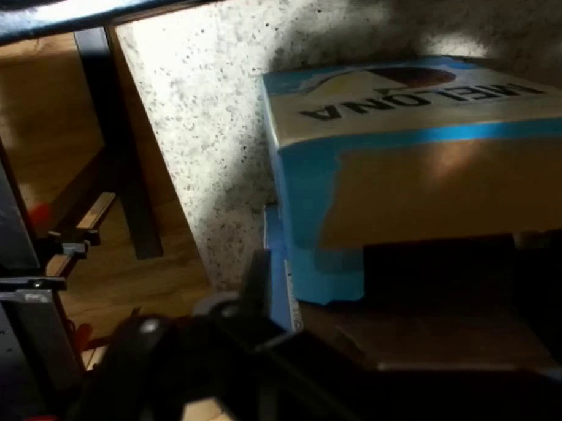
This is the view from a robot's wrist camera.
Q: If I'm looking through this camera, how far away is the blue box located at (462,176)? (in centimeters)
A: 14 centimeters
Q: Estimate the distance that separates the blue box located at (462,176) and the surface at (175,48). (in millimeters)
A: 262 millimeters
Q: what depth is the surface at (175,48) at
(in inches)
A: 13 inches
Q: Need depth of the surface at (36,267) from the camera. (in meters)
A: 0.50 meters
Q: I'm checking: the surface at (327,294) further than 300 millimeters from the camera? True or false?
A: false
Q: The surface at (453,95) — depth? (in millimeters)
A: 197 millimeters
